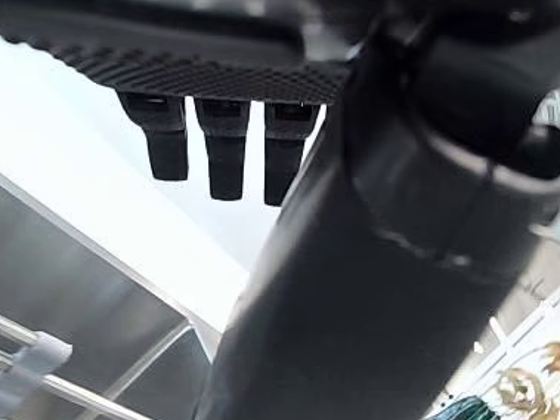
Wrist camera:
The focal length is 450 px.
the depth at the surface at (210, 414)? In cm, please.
8.7cm

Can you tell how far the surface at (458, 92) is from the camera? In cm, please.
5.6cm

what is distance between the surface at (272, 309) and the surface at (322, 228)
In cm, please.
1.7cm

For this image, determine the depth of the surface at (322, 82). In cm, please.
7.6cm

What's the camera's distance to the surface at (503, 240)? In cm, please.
6.0cm

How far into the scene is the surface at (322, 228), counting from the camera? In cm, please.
6.5cm

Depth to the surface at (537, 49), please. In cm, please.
5.3cm

